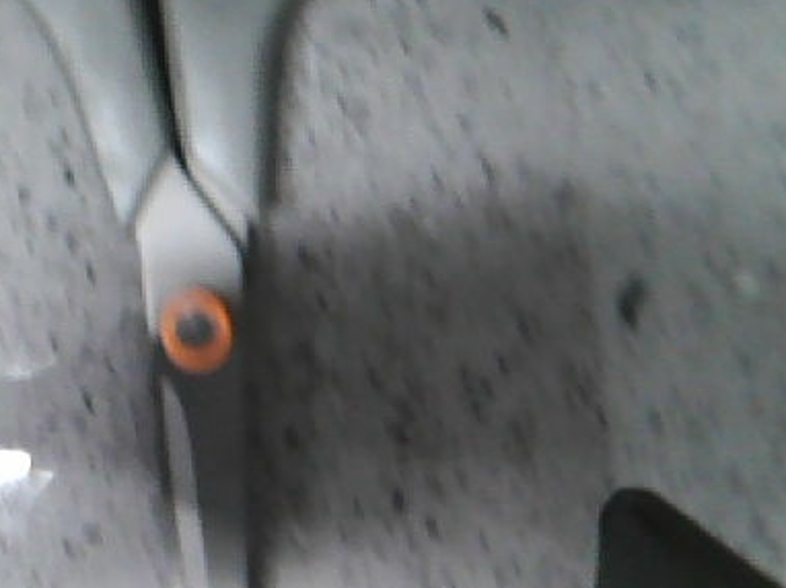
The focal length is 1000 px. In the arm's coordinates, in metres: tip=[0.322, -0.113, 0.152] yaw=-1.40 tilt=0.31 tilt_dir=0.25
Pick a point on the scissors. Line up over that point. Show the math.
Scissors: pixel (182, 122)
Going straight down, the gripper lands at: (299, 466)
Offset right in the image: about -0.016 m
Offset up in the image: about 0.055 m
Image right, in the arm's axes = (cos(yaw), sin(yaw)) = (cos(-1.40), sin(-1.40)) = (0.170, -0.985)
Image up, in the arm's axes = (-sin(yaw), cos(yaw)) = (0.985, 0.170)
Move = offset right * image right + offset up * image up = -0.016 * (0.170, -0.985) + 0.055 * (0.985, 0.170) = (0.051, 0.025) m
Goal = tip + move = (0.322, -0.113) + (0.051, 0.025) = (0.373, -0.088) m
Distance to move = sqrt(0.051^2 + 0.025^2) = 0.057 m
Lined up before the move (within 0.02 m)? 0.057 >= 0.02, so no
